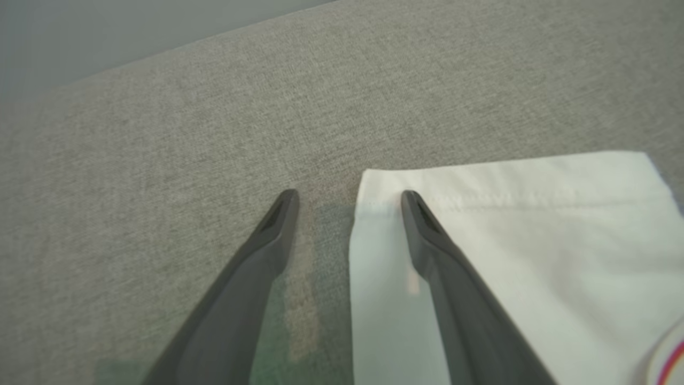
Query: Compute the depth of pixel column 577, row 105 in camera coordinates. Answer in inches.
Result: In camera coordinates, pixel column 577, row 105 has a depth of 4.5 inches.
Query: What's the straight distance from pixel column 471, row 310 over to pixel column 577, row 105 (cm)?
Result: Pixel column 471, row 310 and pixel column 577, row 105 sit about 11.7 centimeters from each other.
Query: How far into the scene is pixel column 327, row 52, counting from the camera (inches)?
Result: Measured from the camera, pixel column 327, row 52 is 5.0 inches away.
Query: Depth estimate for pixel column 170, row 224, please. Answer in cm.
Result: The distance between the lens and pixel column 170, row 224 is 9.7 centimeters.
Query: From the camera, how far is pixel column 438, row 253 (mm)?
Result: Along the camera's viewing axis, pixel column 438, row 253 is 75 millimeters out.
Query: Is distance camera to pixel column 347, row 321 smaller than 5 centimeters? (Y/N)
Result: N.
